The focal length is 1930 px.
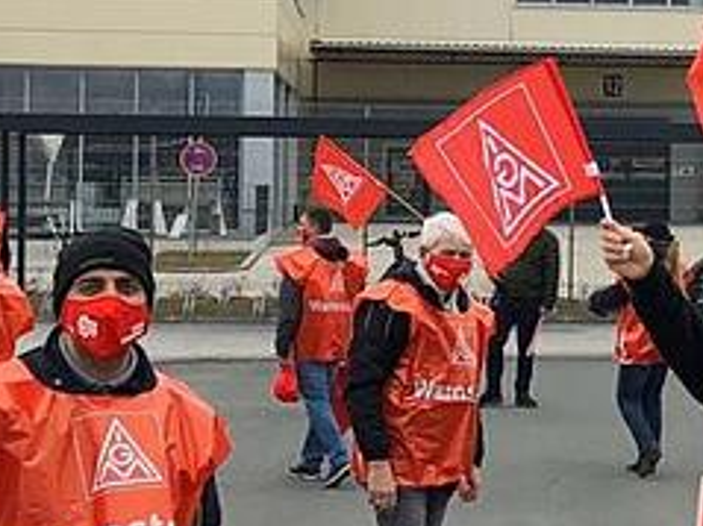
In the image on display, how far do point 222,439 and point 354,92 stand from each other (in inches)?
1689

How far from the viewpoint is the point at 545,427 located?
16450mm

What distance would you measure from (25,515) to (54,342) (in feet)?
1.40

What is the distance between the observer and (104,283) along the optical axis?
421 cm

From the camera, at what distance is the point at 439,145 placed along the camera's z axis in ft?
22.8

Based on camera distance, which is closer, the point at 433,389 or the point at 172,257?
the point at 433,389

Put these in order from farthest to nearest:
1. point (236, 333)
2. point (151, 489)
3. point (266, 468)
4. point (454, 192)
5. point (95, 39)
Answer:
1. point (95, 39)
2. point (236, 333)
3. point (266, 468)
4. point (454, 192)
5. point (151, 489)

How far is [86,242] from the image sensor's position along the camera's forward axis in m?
4.29

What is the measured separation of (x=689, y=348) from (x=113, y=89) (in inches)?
1377

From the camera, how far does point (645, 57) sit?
144ft

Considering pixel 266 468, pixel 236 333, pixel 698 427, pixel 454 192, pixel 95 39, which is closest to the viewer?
pixel 454 192

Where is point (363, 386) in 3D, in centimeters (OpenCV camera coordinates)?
(4, 45, 701)

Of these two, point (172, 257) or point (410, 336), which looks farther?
point (172, 257)

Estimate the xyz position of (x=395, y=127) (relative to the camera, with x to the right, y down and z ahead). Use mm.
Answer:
(646, -1986, 28280)

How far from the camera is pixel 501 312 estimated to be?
691 inches

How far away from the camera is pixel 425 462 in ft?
23.5

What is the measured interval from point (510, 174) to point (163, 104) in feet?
106

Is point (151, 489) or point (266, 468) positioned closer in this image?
point (151, 489)

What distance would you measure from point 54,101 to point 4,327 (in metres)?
31.9

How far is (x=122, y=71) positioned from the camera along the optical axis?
3871 cm

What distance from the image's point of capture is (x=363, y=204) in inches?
791

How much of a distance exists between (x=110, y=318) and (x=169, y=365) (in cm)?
1748

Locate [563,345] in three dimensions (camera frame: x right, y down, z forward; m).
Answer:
(2.68, 1.04, 24.46)
